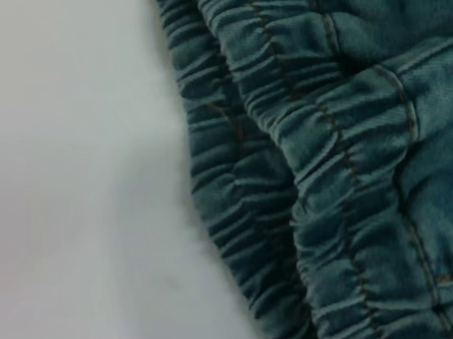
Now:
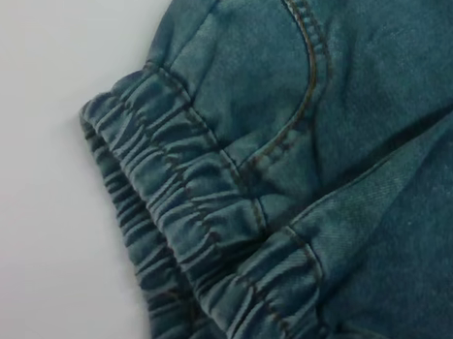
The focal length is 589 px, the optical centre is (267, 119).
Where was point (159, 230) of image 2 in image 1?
[211, 32]
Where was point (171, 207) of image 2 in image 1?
[228, 8]
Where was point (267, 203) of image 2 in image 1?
[339, 20]
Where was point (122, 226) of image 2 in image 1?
[166, 26]
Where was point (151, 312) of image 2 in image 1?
[192, 125]
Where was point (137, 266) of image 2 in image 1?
[180, 71]
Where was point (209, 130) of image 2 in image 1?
out of view
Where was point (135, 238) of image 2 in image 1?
[180, 41]
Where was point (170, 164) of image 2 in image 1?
out of view
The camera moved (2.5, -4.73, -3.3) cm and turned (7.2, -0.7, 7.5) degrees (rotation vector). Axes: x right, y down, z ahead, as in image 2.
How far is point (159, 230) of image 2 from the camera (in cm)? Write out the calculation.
Same point in image 1: (211, 32)
Lens distortion: small
With the camera's turn undone = (211, 32) rotated by (-7.2, 0.7, -7.5) degrees = (213, 114)
Disparity in y = 114 - 230 = -116 px
Pixels from centre = 114 - 119 = -5 px
Depth = (focal length × move down - pixels from centre × move ahead) / disparity = (589 × (-4.73) - (-5) × (-3.3)) / (-116) = (-2785.97 - 16.5) / (-116) = -2802.47 / (-116) = 24.2 cm
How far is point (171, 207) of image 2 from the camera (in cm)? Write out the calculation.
Same point in image 1: (228, 8)
Lens distortion: small
With the camera's turn undone = (228, 8) rotated by (-7.2, 0.7, -7.5) degrees = (227, 89)
Disparity in y = 89 - 207 = -118 px
Pixels from centre = 89 - 119 = -30 px
Depth = (focal length × move down - pixels from centre × move ahead) / disparity = (589 × (-4.73) - (-30) × (-3.3)) / (-118) = (-2785.97 - 99) / (-118) = -2884.97 / (-118) = 24.4 cm
